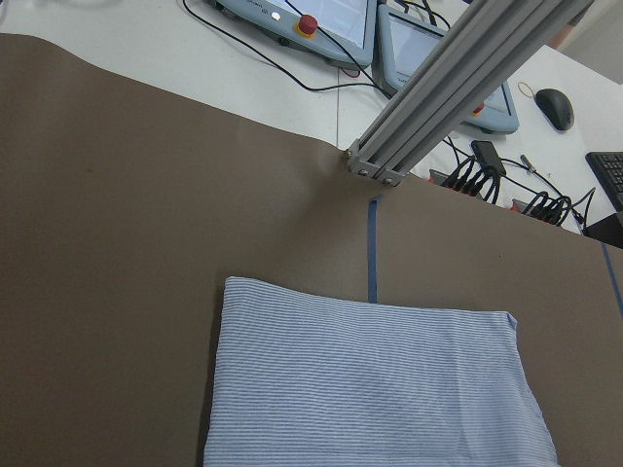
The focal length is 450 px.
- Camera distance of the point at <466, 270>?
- ~52.2 cm
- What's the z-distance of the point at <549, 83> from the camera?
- ~107.7 cm
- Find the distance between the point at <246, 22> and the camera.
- ~71.3 cm
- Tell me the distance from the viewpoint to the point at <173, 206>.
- ~40.2 cm
